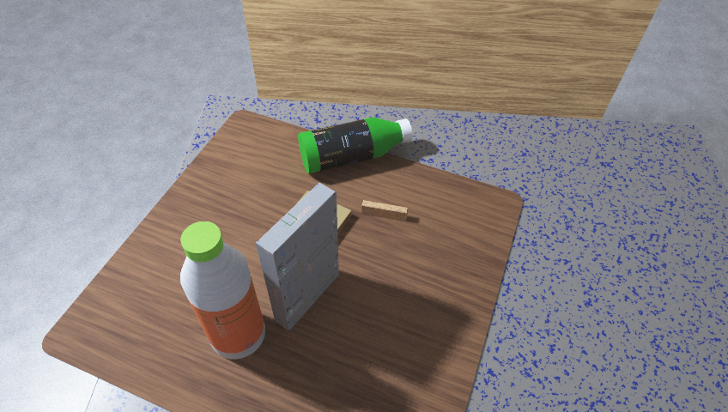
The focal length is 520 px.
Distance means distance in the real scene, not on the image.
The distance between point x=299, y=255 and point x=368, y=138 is 9.2in.
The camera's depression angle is 52°.
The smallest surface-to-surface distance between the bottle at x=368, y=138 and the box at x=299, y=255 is 5.0in.
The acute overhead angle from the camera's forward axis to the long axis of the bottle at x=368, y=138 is 70°.
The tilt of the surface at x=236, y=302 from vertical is 0°.
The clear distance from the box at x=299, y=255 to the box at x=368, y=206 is 3.4in.
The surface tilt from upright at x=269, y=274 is 0°.
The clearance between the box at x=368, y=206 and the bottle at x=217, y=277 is 6.8in.
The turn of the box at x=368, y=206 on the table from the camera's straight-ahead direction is 80°.
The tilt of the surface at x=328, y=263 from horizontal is 90°.
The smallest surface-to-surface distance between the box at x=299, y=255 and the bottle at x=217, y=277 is 0.4in.
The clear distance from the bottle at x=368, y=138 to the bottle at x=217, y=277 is 7.4in.
